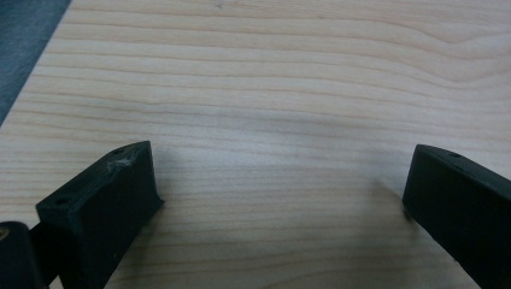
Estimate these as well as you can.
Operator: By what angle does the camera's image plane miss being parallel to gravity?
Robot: 65°
